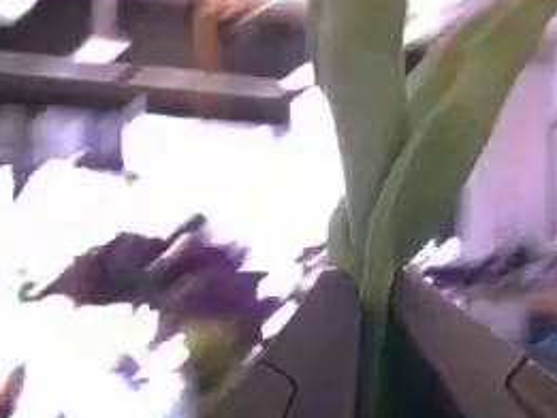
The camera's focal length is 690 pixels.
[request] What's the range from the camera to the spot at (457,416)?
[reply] 6.8 cm, roughly.
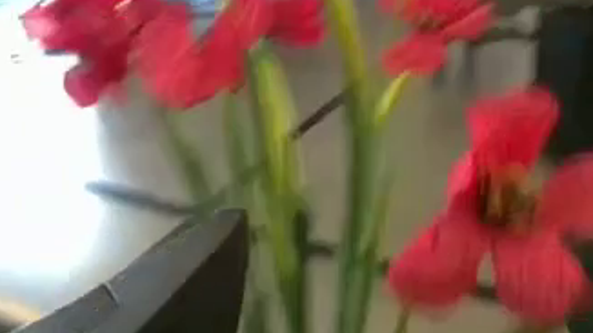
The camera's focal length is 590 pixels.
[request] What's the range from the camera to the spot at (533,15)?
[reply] 279.5 cm, roughly.
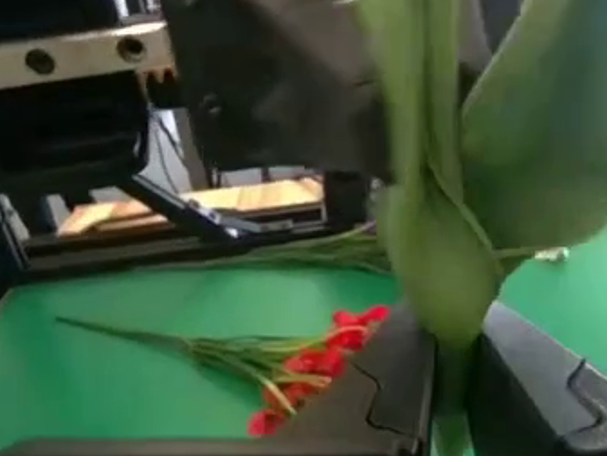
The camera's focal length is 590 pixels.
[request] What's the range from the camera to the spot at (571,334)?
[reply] 43.7 cm, roughly.
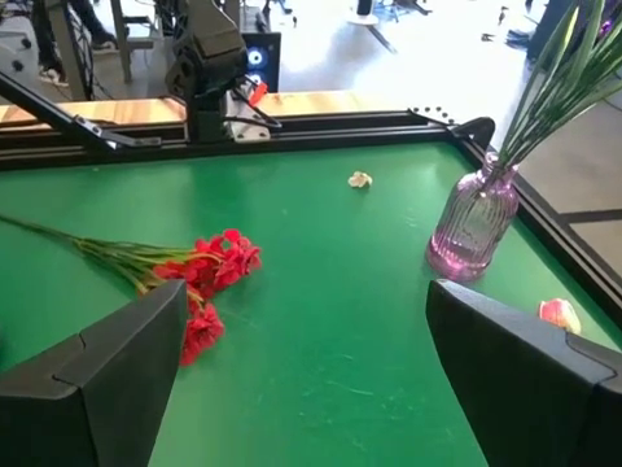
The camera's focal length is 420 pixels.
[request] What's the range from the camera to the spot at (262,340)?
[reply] 37.3 cm, roughly.
